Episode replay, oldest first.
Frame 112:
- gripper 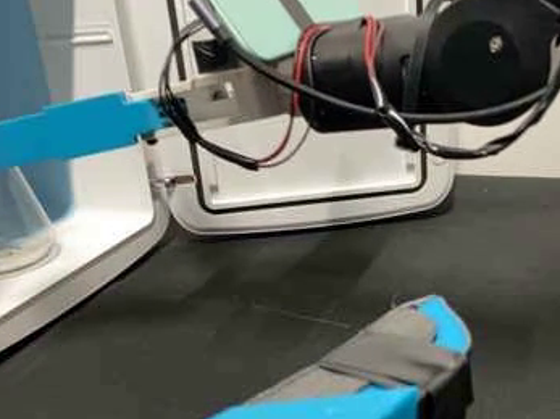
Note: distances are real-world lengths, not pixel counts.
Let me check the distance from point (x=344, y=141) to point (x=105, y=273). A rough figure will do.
243 mm

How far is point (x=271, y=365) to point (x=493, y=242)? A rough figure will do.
248 mm

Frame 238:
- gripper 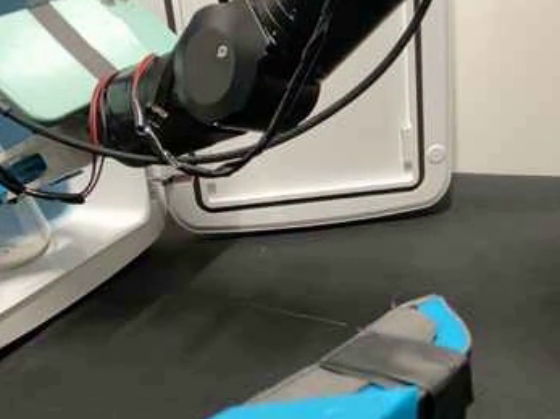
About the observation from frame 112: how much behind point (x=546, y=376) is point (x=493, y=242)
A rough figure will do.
196 mm

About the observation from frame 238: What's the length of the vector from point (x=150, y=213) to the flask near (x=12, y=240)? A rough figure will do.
123 mm

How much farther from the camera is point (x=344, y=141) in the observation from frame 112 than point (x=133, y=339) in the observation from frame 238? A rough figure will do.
169 mm

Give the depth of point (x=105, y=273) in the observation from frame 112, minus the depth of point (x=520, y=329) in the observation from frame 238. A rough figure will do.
142 mm

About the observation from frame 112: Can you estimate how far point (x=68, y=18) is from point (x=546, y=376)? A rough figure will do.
477 mm

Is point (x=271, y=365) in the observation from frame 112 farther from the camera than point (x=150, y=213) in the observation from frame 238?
no

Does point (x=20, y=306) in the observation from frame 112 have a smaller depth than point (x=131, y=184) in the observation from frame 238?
yes

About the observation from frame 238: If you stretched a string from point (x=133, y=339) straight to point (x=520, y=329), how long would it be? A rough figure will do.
261 mm

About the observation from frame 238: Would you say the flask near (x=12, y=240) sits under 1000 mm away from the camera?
yes

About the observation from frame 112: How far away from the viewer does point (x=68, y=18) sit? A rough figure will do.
634 mm

